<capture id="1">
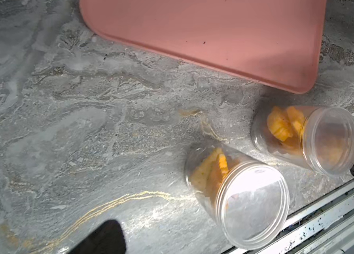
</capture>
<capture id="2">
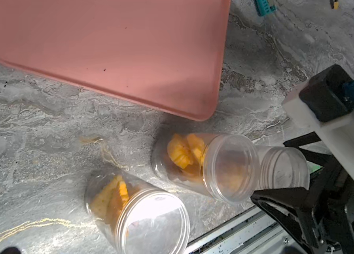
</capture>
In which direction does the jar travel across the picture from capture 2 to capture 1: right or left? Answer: right
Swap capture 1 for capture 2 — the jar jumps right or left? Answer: left
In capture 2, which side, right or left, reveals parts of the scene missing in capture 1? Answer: right
